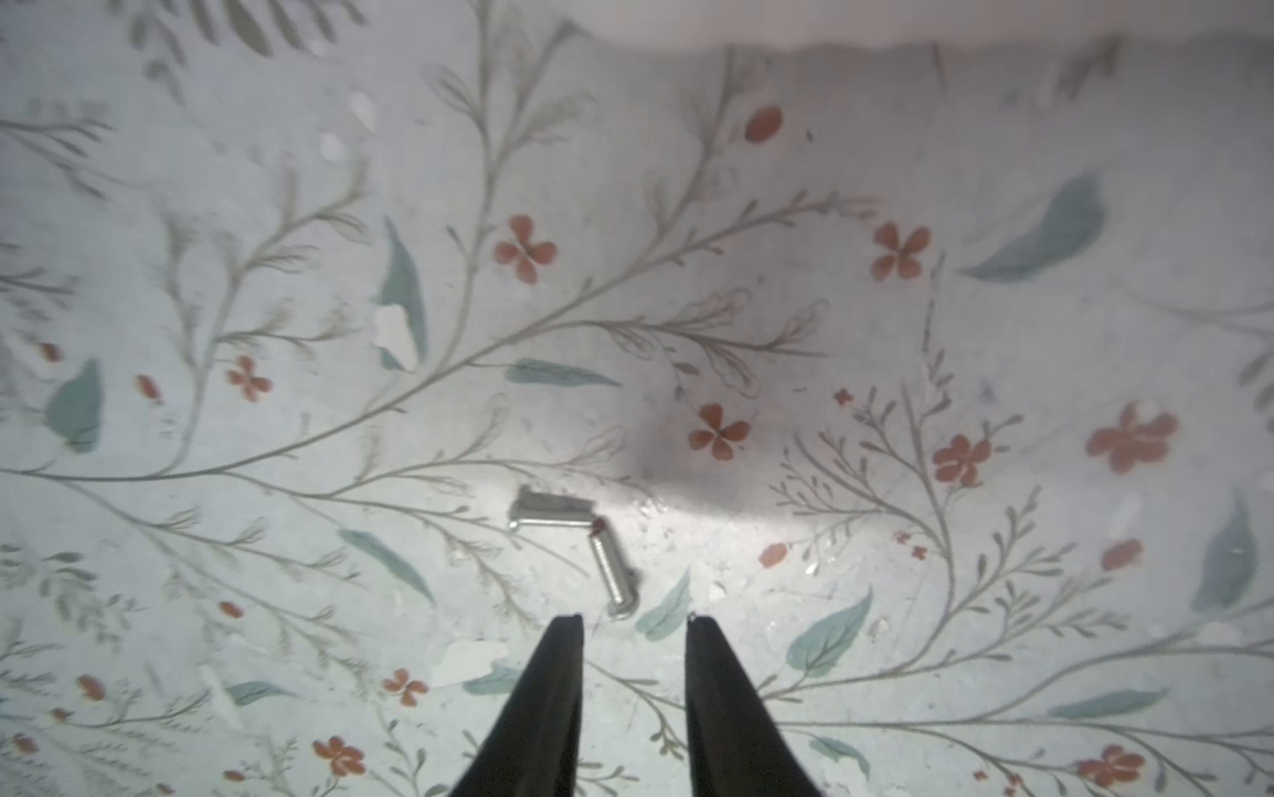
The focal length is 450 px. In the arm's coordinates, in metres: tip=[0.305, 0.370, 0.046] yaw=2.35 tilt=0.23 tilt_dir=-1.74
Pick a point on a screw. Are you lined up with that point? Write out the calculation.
Screw: at (617, 579)
Where the gripper would land: (649, 547)
Error right in the image ≈ -0.009 m
Error up in the image ≈ -0.011 m
Image right, in the arm's axes = (cos(yaw), sin(yaw)) = (cos(2.35), sin(2.35)) = (-0.703, 0.711)
Image up, in the arm's axes = (-sin(yaw), cos(yaw)) = (-0.711, -0.703)
Move = error right × image right + error up × image up = -0.009 × (-0.703, 0.711) + (-0.011) × (-0.711, -0.703) = (0.014, 0.001) m
Goal = tip + move = (0.305, 0.370) + (0.014, 0.001) = (0.319, 0.371) m
Length of the move = √(0.014² + 0.001²) = 0.014 m
Lined up (within 0.02 m)? 0.014 < 0.02, so yes
